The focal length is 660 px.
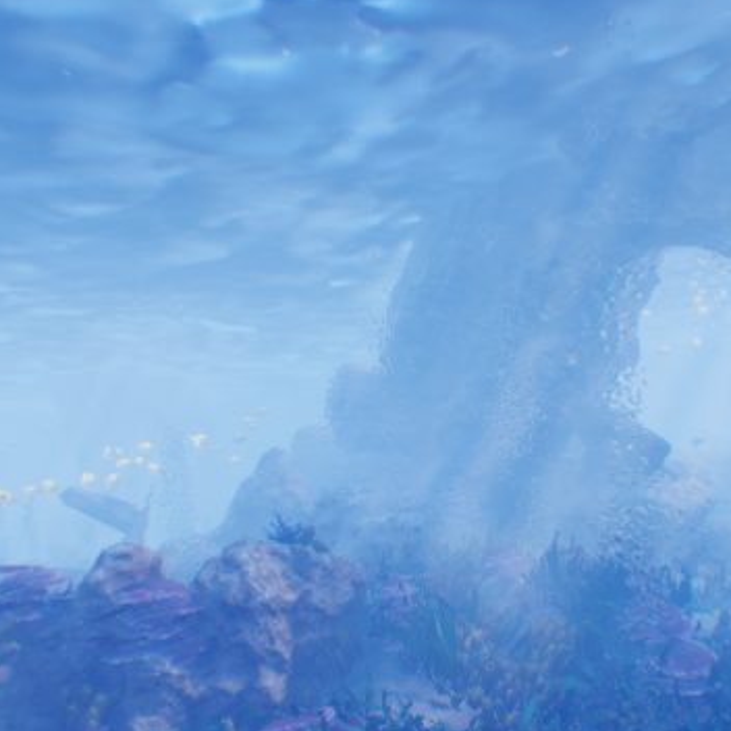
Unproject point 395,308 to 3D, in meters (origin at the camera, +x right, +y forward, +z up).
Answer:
(1.27, 24.99, 1.99)

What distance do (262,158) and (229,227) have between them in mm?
5311

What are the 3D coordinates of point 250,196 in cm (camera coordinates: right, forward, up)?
(-331, 2152, 498)

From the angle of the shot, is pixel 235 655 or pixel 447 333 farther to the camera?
pixel 447 333

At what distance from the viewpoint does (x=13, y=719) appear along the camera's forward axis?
28.0ft

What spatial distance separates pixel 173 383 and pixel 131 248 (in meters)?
32.5

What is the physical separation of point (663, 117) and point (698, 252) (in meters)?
17.3

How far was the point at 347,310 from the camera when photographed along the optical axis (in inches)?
1477

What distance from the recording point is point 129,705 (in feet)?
28.2

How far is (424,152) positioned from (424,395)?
28.7 ft

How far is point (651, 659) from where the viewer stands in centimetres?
897

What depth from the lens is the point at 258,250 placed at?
26.6m

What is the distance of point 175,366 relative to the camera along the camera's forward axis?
169 feet

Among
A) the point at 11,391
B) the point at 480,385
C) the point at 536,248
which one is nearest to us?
the point at 536,248

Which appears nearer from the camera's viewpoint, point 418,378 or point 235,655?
point 235,655

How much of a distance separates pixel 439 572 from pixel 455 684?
3017 millimetres

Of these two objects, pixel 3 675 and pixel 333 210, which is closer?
pixel 3 675

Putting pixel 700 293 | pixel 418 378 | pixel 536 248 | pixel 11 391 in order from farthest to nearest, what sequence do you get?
pixel 11 391
pixel 700 293
pixel 418 378
pixel 536 248

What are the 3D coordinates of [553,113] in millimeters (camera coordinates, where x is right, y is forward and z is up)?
(4904, 17299, 6343)

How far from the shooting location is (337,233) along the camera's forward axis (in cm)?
2525

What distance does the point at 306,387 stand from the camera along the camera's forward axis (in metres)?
71.1

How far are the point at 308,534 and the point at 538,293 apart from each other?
11.5 meters

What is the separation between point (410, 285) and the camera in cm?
2410
